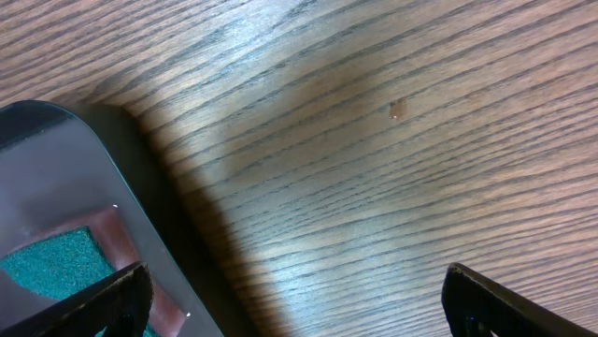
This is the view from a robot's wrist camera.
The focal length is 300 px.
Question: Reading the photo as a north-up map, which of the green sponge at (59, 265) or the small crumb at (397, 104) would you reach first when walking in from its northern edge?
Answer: The small crumb.

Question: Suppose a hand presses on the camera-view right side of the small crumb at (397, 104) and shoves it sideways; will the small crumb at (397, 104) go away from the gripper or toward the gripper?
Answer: Toward the gripper.

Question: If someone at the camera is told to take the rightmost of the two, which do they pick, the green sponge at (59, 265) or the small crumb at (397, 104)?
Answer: The small crumb.

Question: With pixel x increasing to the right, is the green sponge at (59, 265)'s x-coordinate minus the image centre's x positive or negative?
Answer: Negative.

